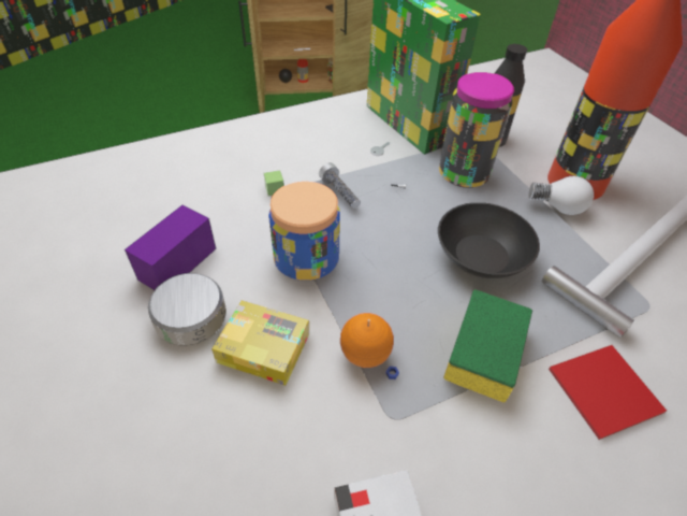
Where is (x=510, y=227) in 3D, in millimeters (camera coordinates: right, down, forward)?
(229, -42, 695)

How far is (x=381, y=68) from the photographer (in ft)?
2.761

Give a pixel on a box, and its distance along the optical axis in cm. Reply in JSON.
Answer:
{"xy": [262, 342], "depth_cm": 55.5}

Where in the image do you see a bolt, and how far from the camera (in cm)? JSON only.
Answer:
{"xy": [333, 178], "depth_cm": 75.5}

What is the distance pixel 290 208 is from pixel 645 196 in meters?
0.562

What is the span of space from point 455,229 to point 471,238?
0.026m

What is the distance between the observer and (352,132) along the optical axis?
876 mm

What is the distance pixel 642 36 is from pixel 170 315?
0.637 meters

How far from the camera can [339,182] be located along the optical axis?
748mm

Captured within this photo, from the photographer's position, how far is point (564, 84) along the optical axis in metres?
1.006

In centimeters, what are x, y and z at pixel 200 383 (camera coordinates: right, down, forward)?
(-15.6, 13.6, 55.2)

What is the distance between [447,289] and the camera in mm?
646

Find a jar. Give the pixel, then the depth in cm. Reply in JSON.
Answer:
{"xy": [305, 230], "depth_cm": 58.1}

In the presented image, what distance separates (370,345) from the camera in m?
0.530

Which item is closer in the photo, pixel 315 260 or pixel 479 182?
pixel 315 260

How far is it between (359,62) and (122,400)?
204.4cm

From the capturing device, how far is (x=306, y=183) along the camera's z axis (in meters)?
0.625

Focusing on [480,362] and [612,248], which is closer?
[480,362]

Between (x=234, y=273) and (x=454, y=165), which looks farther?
(x=454, y=165)

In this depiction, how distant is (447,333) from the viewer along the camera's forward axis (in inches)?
23.66
